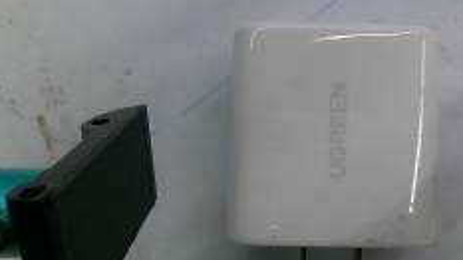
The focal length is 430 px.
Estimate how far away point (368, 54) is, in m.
0.09
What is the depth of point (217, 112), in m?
0.12
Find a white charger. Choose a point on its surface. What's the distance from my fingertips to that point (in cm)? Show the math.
Where the fingertips would meet: pixel (327, 151), depth ≈ 11.4 cm
White charger: pixel (330, 131), depth ≈ 9.3 cm
Forward = object depth - fingertip depth = 9.3 - 11.4 = -2.1 cm
Right of the fingertips ≈ -0.1 cm
Down from the fingertips ≈ -0.6 cm
Total distance = sqrt(forward^2 + right^2 + down^2) = sqrt((-2.1)^2 + (-0.1)^2 + (-0.6)^2) = 2.2 cm
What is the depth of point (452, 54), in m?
0.12
